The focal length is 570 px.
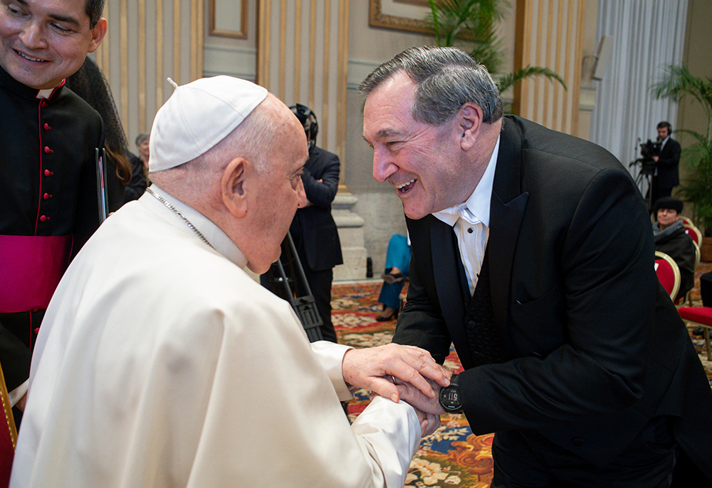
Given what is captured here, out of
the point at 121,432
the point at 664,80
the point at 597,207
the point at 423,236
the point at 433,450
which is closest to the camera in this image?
the point at 121,432

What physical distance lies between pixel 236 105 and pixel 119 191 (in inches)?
43.9

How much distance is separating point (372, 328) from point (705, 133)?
1038cm

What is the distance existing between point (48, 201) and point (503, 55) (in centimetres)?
757

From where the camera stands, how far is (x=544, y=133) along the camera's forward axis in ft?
4.89

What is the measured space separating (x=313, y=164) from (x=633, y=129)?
32.5ft

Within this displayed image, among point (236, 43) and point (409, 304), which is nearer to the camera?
point (409, 304)

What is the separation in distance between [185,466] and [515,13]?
905 cm

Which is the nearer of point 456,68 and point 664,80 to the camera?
point 456,68

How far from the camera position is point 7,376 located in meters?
1.29

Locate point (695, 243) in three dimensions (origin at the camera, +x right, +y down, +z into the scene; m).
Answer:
(3.29, -0.01, 5.50)

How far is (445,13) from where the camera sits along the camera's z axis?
7.56 meters

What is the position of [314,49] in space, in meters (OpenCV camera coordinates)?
(-0.53, -2.49, 7.25)

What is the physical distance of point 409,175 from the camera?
1.53 m

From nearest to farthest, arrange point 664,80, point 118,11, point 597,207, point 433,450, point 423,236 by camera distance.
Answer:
1. point 597,207
2. point 423,236
3. point 433,450
4. point 118,11
5. point 664,80

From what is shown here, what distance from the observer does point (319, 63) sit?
24.0 feet

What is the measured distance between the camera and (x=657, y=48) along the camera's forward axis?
38.5 feet

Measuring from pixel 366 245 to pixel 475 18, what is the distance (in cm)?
332

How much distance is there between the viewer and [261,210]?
3.42 feet

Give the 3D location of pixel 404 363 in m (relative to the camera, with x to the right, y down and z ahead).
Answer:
(0.12, 0.30, 1.41)

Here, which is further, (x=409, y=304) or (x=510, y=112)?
(x=510, y=112)

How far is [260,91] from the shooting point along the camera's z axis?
3.49 feet

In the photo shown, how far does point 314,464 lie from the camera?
2.83 ft
